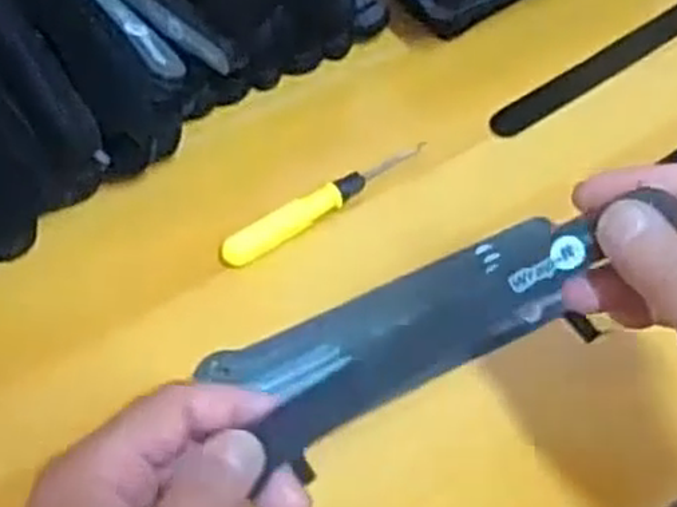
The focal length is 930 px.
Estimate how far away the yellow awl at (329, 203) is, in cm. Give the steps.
Opposite edges: (220, 260), (424, 145)
True span ≈ 12.5 cm
Span in the image = √((424 − 220)² + (260 − 145)²) = 234 px
Distance from the camera = focal length × true span / span in the image = 930 × 12.5 / 234 = 49.7 cm
